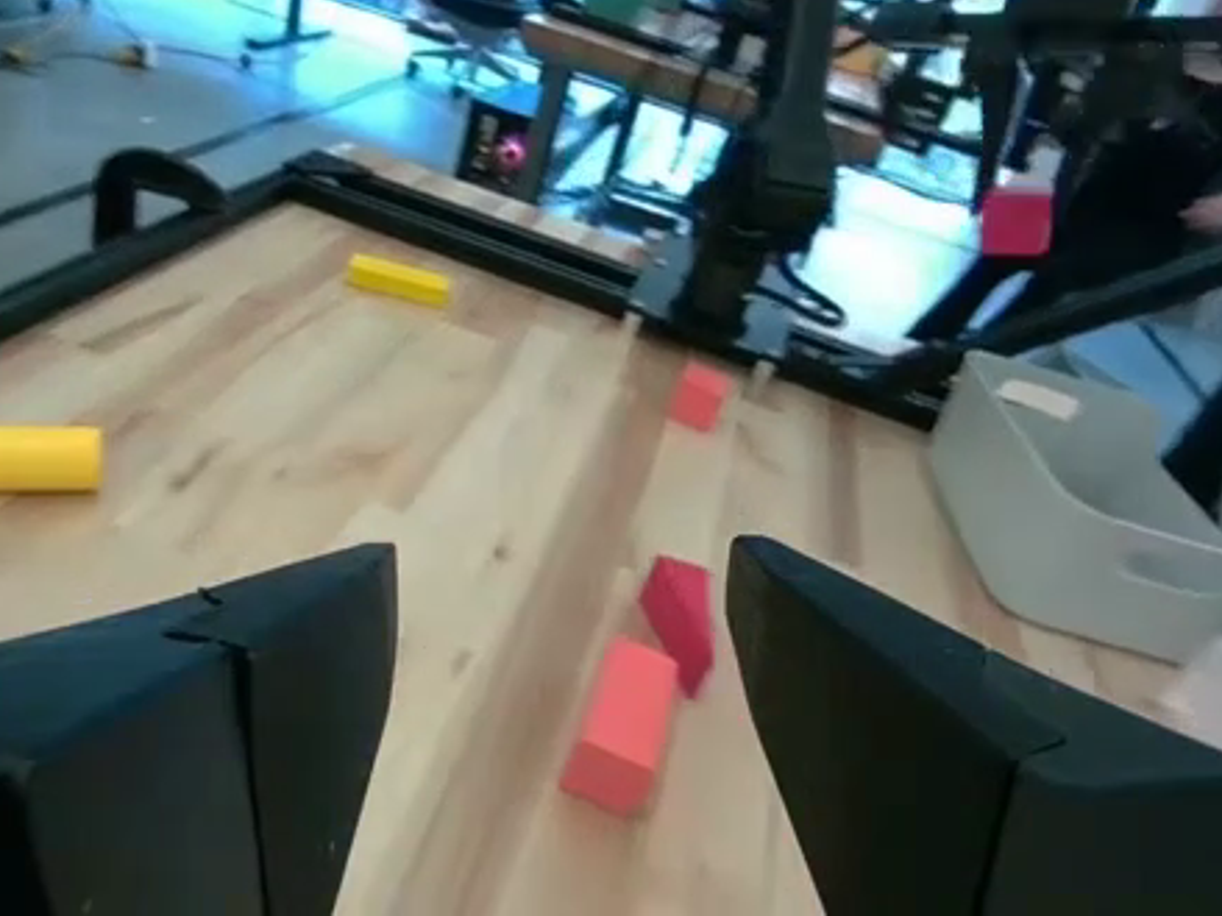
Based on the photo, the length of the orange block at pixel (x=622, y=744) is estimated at 6.7 centimetres.
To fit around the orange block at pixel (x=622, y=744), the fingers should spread 3.2 centimetres.
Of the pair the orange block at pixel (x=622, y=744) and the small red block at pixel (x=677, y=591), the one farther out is the small red block.
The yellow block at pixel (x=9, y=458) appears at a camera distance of 39.8 centimetres.
